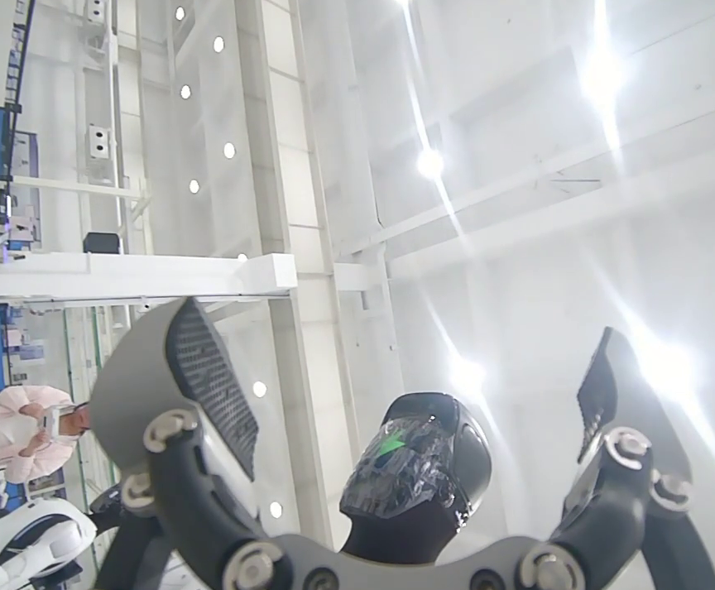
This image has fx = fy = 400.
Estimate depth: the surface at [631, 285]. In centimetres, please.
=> About 351.5 centimetres.
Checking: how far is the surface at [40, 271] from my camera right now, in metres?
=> About 5.483 metres.
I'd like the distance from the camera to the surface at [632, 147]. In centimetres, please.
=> About 358.7 centimetres.
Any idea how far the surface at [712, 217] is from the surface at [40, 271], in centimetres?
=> About 771.0 centimetres.
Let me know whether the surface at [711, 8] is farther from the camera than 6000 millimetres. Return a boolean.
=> False
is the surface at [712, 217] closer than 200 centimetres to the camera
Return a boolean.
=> False
